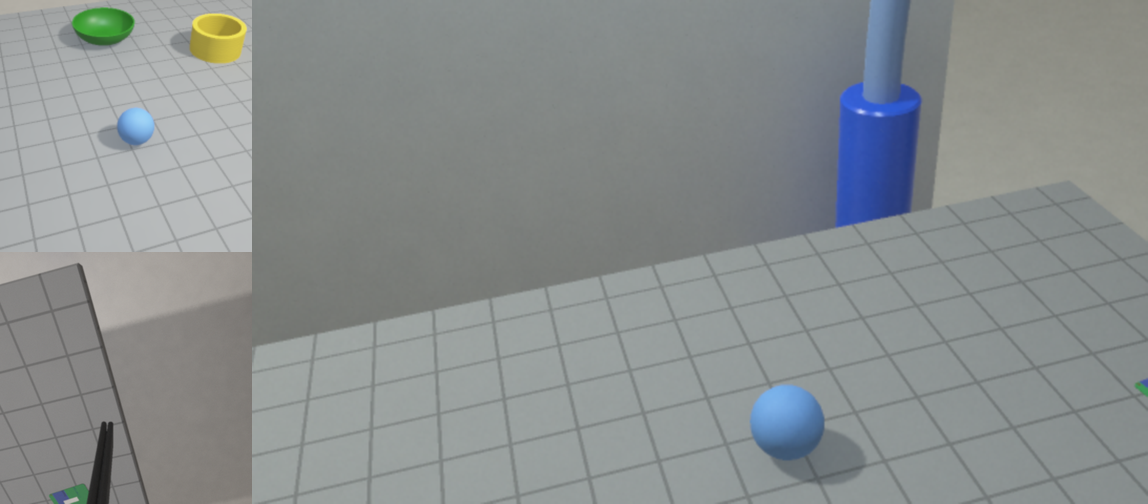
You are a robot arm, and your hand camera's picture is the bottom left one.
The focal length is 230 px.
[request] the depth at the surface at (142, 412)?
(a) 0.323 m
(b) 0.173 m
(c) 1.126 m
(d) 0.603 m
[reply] (c) 1.126 m
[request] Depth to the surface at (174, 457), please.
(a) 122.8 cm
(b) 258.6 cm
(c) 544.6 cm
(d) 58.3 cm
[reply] (a) 122.8 cm
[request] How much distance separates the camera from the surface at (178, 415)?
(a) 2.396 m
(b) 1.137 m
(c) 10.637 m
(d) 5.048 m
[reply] (b) 1.137 m
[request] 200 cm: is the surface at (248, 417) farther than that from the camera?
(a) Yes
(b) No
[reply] (b) No
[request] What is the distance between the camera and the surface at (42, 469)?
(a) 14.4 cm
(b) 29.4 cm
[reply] (b) 29.4 cm
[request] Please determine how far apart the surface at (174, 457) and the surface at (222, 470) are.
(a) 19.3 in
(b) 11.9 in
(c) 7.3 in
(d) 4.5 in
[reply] (b) 11.9 in
